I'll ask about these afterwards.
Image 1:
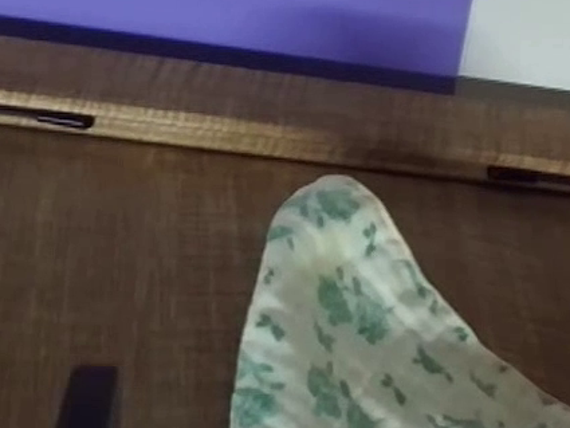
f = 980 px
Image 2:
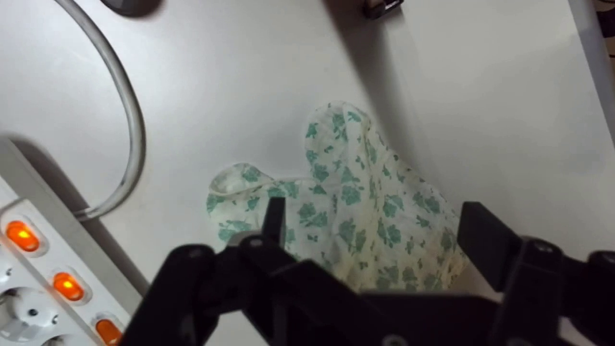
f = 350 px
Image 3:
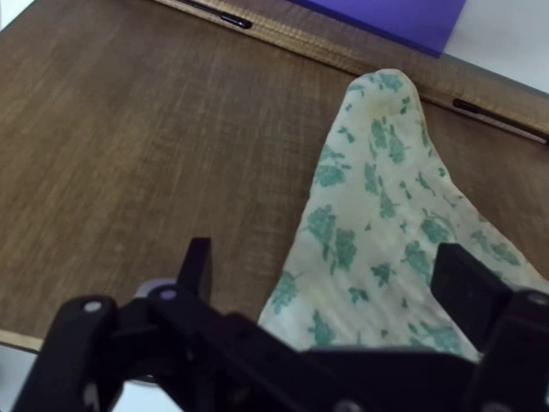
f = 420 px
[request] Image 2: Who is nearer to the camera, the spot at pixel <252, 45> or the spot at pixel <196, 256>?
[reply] spot at pixel <196, 256>
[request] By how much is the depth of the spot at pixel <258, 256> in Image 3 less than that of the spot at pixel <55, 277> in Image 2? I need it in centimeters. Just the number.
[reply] 6.4
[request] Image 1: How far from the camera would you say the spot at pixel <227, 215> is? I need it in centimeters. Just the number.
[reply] 35.1
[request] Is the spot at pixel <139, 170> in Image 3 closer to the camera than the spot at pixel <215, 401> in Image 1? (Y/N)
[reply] Y.
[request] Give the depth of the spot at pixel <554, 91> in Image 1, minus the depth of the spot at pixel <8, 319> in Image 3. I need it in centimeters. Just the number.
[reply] 31.2
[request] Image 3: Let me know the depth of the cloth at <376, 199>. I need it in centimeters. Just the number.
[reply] 18.2
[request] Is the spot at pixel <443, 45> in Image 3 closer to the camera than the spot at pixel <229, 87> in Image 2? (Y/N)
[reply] N.
